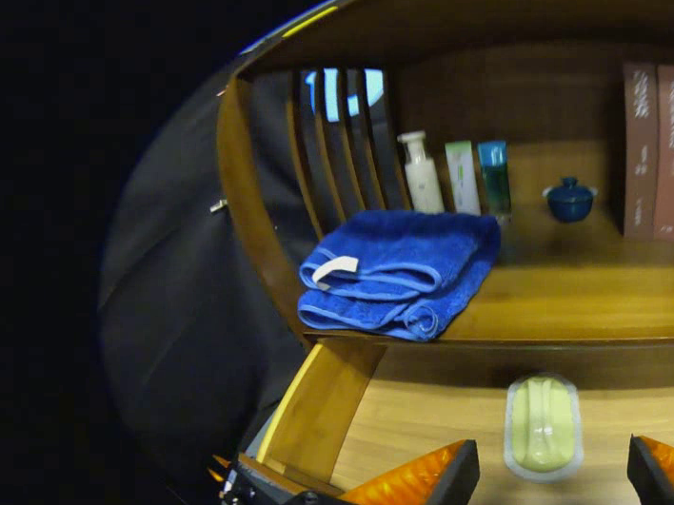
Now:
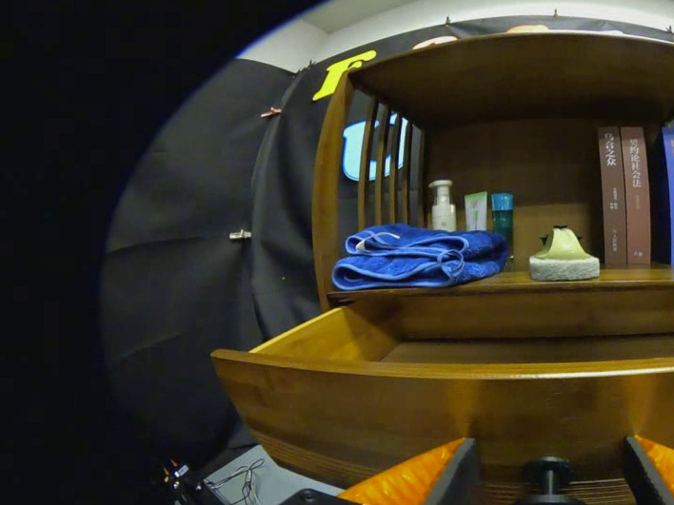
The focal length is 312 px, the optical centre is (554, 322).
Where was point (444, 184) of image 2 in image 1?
[415, 137]
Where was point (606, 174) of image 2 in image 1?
[634, 127]
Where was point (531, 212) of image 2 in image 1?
[532, 152]
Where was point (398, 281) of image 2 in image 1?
[369, 330]
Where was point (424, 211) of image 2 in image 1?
[398, 163]
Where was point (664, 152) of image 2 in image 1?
out of view
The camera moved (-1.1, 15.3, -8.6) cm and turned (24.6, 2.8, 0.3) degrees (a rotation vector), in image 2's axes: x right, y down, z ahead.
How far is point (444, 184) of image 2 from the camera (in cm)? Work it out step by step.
Same point in image 1: (415, 137)
Lens distortion: too large to triangulate
Estimated depth ≈ 47.6 cm
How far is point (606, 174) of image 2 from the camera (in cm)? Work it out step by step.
Same point in image 1: (634, 127)
Lens distortion: too large to triangulate
Estimated depth ≈ 43.0 cm
